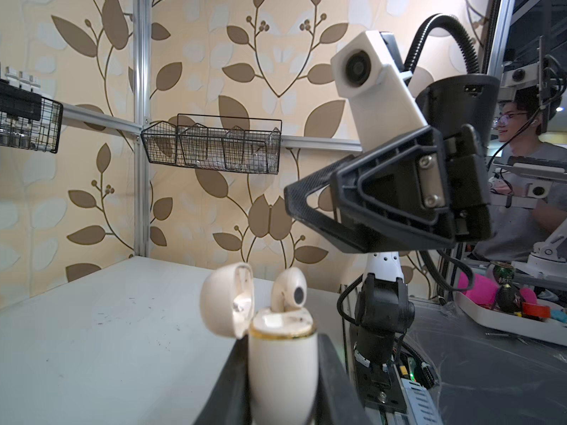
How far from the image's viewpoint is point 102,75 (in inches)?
27.10

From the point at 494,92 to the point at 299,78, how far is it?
612 millimetres

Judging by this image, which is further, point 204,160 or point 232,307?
point 204,160

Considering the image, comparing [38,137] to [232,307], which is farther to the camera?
[38,137]

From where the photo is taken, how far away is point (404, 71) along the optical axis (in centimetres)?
19.4

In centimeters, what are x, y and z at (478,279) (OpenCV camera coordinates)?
(55.7, 18.0, 67.5)

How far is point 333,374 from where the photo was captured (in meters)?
0.07

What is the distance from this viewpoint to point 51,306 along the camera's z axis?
1.698 ft

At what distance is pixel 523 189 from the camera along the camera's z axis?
66.9 centimetres

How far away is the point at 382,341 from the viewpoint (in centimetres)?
39.3

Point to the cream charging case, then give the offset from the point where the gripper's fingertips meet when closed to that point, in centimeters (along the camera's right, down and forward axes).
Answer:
(281, 353), offset (0.0, -1.5, -2.9)

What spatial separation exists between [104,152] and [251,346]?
85.8cm

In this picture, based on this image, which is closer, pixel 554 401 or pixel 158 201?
pixel 554 401

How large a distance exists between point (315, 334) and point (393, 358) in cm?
44.6

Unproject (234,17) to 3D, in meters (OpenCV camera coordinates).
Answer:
(-0.151, -0.565, 0.735)

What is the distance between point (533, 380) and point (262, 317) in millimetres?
643

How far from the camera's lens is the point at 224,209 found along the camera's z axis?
82.0 centimetres

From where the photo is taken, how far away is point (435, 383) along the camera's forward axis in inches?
16.03
